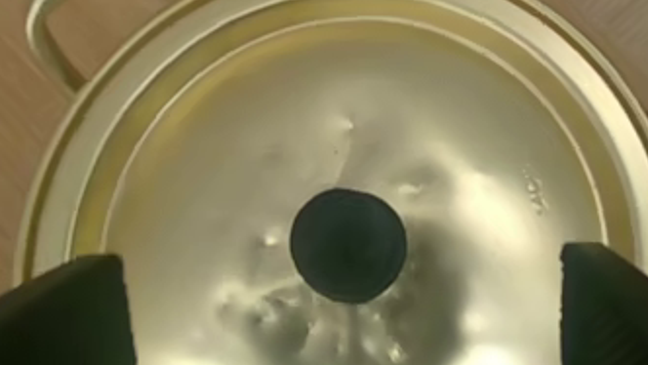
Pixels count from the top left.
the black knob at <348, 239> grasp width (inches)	1.1
